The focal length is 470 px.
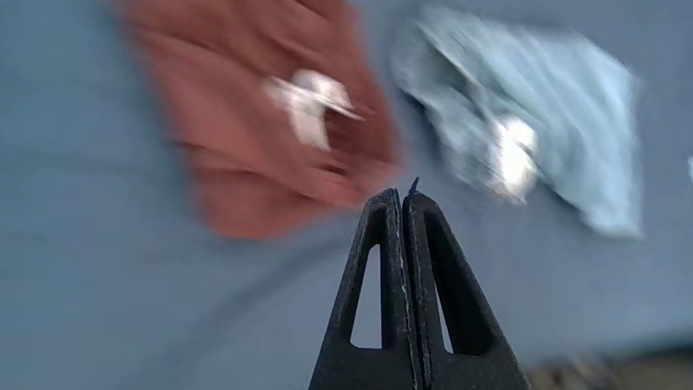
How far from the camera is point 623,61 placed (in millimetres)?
792

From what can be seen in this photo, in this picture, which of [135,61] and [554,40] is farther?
[554,40]

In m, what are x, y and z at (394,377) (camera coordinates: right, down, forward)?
(0.008, 0.030, 0.076)

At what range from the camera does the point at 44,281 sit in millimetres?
352

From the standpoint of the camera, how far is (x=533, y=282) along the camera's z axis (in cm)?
61.0

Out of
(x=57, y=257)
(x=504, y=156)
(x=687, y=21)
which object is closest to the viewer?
(x=57, y=257)

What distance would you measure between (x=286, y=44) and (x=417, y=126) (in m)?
0.195

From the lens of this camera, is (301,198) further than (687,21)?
No

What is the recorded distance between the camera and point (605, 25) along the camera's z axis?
30.65 inches

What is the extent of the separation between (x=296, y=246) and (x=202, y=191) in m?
0.108

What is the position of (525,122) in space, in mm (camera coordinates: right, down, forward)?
(216, -87, 568)

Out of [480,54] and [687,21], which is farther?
[687,21]

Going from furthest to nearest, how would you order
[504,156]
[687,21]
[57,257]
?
[687,21], [504,156], [57,257]

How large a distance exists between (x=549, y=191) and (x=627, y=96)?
24.2cm

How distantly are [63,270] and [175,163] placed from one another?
117 mm

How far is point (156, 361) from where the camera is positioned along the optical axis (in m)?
0.382

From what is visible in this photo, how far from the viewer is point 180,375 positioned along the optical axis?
38.9cm

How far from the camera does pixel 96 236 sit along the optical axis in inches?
14.60

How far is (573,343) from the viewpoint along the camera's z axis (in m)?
0.644

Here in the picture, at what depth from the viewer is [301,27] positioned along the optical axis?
0.407 metres

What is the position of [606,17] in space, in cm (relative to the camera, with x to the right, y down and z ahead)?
(43.2, -29.4, 78.5)

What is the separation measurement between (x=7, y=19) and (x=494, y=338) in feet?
1.363

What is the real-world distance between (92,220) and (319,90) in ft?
0.693
